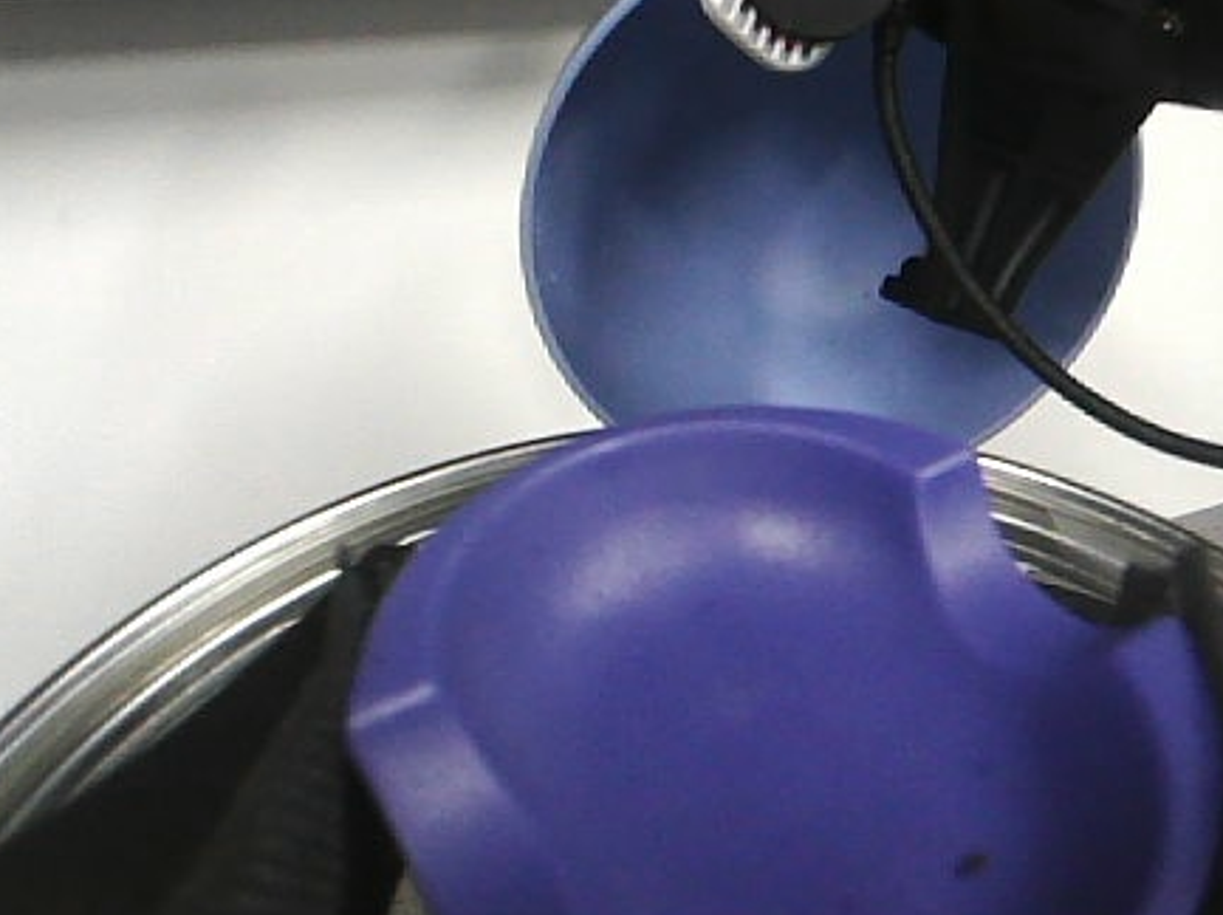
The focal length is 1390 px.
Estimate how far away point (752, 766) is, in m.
0.096
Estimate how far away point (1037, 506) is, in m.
0.196
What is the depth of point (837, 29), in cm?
20.0
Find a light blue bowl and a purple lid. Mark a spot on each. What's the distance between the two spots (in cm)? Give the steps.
Light blue bowl: pixel (718, 227), depth ≈ 34.5 cm
Purple lid: pixel (727, 710), depth ≈ 9.9 cm
Offset in the image plane ≈ 4.1 cm
Depth offset = 34.5 - 9.9 = 24.6 cm
Total distance = sqrt(offset in the image plane^2 + depth offset^2) = sqrt(4.1^2 + 24.6^2) = 24.9 cm
